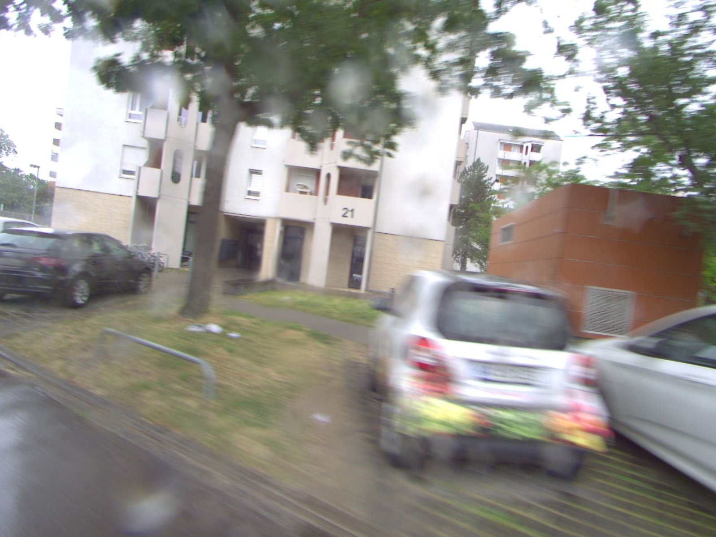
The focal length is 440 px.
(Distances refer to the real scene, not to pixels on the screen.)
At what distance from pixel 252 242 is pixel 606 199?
2335 cm

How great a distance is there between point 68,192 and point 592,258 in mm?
23521

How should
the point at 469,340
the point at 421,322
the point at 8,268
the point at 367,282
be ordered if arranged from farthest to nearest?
the point at 367,282 > the point at 8,268 > the point at 421,322 > the point at 469,340

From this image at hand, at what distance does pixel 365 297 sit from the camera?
1935cm

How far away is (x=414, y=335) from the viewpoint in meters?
3.43

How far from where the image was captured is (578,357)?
3.32 meters

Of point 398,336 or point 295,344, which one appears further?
point 295,344

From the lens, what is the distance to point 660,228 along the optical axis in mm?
9782

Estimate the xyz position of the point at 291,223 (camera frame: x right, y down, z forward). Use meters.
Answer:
(-3.48, -2.25, 23.58)

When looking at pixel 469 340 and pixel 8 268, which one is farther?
pixel 8 268

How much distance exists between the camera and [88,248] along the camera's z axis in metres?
9.45

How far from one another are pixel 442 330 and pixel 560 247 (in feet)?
25.9

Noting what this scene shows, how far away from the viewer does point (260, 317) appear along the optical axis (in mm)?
9433

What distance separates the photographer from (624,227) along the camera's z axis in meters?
9.85

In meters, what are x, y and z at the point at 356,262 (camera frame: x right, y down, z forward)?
(-0.06, -0.32, 23.51)

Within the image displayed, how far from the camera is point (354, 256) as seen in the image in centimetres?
2352

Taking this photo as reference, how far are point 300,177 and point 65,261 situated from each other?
52.9 feet

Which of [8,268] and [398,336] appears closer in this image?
[398,336]

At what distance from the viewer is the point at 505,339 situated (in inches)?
128

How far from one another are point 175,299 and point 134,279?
1003mm

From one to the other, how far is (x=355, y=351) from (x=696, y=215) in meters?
7.13

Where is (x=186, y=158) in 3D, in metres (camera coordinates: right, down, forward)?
(-8.24, -5.11, 21.91)

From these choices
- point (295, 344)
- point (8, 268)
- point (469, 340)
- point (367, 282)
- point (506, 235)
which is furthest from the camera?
point (367, 282)
